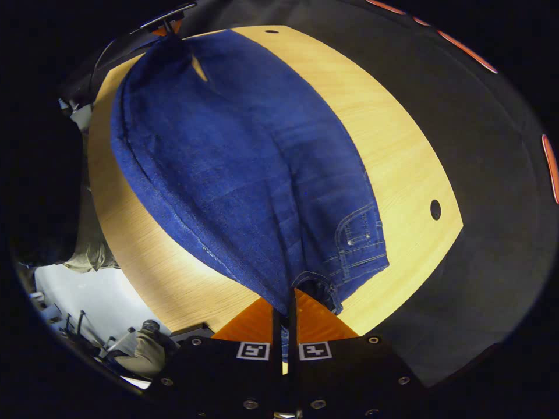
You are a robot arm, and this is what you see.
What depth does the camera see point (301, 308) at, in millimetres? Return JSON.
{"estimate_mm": 108}
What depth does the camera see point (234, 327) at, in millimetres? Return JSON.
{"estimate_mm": 81}
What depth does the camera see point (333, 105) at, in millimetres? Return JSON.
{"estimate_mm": 300}
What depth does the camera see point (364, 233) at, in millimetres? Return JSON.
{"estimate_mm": 256}
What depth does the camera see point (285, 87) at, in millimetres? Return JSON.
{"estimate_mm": 250}
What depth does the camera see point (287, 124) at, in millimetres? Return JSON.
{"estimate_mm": 246}
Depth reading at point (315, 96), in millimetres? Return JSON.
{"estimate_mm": 258}
